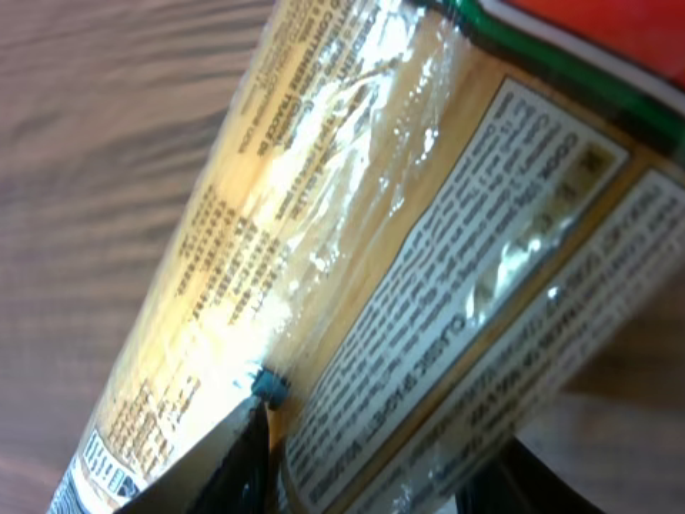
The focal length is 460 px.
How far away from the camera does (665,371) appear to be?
95 millimetres

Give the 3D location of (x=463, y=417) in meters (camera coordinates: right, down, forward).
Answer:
(0.017, 0.022, 0.064)

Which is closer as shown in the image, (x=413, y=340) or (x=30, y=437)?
(x=413, y=340)

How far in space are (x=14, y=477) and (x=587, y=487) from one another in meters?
0.20

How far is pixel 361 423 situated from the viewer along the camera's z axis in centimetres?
7.0

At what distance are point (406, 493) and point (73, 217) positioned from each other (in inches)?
5.11

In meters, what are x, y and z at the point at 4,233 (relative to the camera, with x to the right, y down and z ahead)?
(-0.113, -0.008, 0.159)

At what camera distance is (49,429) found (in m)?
0.17

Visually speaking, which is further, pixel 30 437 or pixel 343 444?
pixel 30 437

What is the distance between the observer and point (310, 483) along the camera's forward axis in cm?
7.6

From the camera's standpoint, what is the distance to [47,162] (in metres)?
0.14

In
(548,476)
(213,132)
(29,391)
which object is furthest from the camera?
(29,391)

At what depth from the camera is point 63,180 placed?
0.473 feet

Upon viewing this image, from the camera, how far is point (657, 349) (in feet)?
0.31

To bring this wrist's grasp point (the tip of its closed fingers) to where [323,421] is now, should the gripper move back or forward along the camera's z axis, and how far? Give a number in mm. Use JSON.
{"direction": "back", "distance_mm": 20}

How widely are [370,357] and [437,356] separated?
0.43 inches

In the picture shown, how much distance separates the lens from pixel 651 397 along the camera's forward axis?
9.7 centimetres

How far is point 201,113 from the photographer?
12.2 centimetres

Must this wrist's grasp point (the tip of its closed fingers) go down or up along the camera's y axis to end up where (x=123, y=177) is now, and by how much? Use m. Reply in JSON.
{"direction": "up", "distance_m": 0.057}

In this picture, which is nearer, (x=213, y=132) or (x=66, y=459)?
(x=213, y=132)

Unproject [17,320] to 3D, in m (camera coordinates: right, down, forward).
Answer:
(-0.114, 0.022, 0.165)

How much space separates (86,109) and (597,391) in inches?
6.05

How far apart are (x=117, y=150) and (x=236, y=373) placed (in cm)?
8.1

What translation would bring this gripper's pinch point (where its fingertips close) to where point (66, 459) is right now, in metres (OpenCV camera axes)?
(-0.104, 0.039, 0.077)

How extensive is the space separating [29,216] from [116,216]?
37mm

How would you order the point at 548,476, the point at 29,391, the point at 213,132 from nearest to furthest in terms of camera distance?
the point at 548,476
the point at 213,132
the point at 29,391

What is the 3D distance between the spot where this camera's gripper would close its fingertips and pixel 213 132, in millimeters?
81
